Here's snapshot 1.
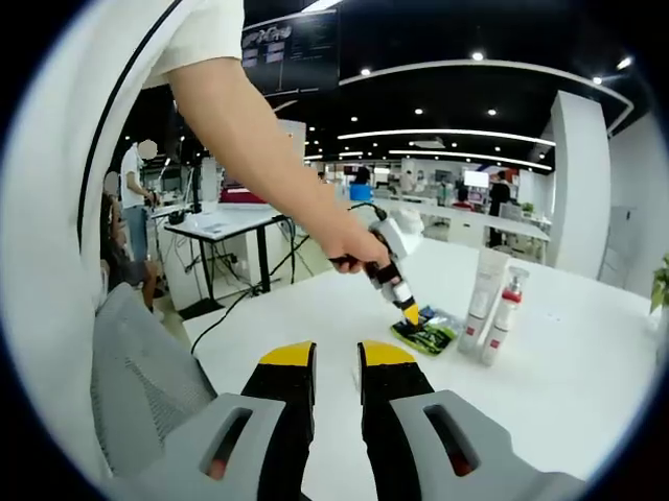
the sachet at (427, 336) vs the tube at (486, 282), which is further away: The sachet.
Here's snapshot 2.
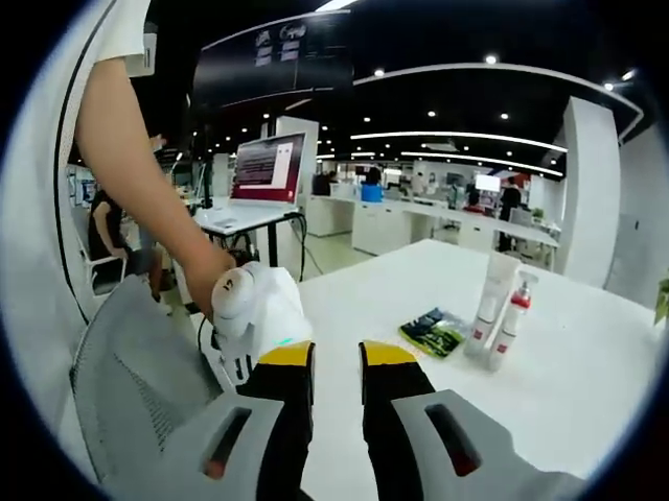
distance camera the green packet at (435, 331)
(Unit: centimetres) 39.2cm.
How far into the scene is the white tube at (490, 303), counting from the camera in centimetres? 29.0cm.
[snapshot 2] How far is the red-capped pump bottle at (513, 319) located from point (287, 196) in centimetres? 61.5cm.
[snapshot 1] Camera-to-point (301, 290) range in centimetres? 56.6cm.
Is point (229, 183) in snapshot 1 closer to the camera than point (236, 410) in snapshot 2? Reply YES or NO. NO.
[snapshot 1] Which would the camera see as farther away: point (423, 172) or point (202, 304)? Point (423, 172).
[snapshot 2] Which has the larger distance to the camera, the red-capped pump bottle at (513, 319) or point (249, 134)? Point (249, 134).
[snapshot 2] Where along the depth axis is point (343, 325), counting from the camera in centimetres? 42.6cm.
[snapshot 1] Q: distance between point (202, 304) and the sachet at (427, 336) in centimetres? 186.5cm.
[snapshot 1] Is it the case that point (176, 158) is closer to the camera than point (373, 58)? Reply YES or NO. YES.
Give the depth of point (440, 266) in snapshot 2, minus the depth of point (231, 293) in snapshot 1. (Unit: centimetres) -110.2cm.
